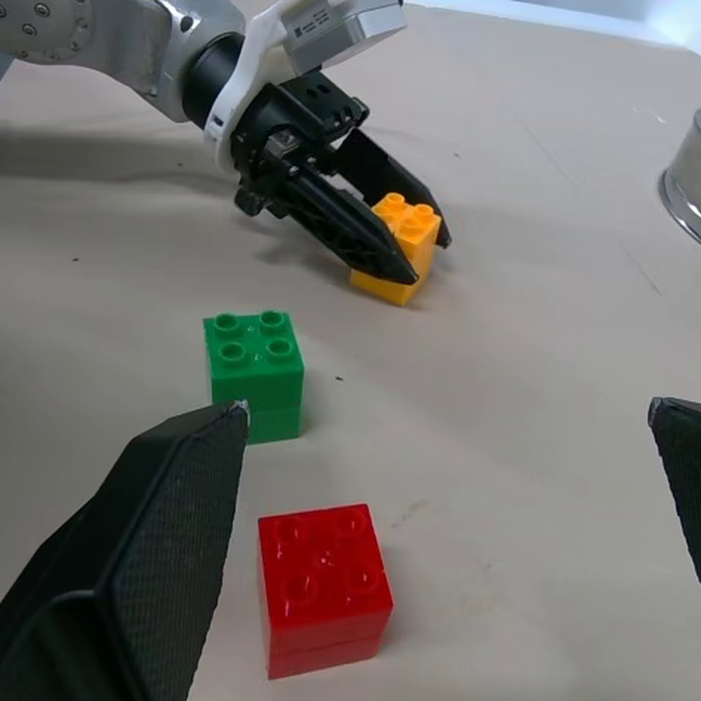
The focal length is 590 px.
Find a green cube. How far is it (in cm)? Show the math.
Position in the image: (255, 359)
Edges: (249, 316), (265, 441)
Apparent size = sqrt((265 - 249)^2 + (441 - 316)^2) = 126 px
Real size: about 4.8 cm
Distance from the camera = focal length * real size / apparent size = 590 * 4.8 / 126 = 22.5 cm
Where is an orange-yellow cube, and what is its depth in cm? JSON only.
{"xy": [412, 223], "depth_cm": 28.2}
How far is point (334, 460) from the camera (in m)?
0.226
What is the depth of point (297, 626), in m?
0.149
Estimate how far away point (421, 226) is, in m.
0.283
